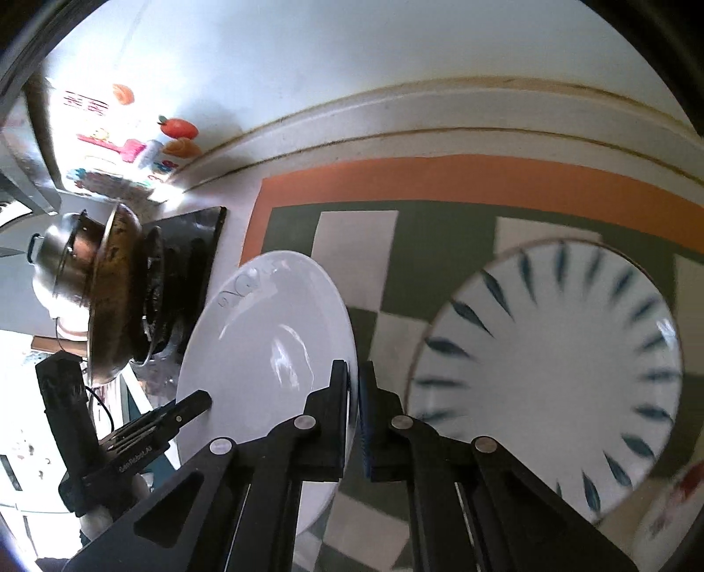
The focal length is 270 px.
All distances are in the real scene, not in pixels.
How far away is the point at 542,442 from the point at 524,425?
0.063 feet

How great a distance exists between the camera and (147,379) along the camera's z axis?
44.3 cm

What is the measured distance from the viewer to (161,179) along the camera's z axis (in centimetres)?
41.5

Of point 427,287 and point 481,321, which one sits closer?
point 481,321

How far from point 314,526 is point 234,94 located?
16.56 inches

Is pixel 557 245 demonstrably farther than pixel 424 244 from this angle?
No

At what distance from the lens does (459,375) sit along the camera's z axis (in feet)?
0.517

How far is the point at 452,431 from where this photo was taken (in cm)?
15.4

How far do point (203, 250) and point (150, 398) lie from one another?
36.0 cm

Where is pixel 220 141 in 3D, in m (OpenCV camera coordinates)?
(-0.164, -0.198, 0.275)

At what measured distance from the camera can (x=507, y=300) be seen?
148 millimetres

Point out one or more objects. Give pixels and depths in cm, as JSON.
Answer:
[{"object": "blue-striped plate", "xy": [544, 379], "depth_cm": 12.8}, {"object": "wok", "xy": [115, 298], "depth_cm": 23.0}]

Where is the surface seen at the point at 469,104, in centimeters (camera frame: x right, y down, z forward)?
(8.5, -13.8, 14.5)

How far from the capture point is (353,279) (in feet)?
0.683

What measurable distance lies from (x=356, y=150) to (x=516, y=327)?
0.195m

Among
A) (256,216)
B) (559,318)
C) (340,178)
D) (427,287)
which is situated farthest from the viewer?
(256,216)

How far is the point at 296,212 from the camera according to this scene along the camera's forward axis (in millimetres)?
251

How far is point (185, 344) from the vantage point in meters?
0.339
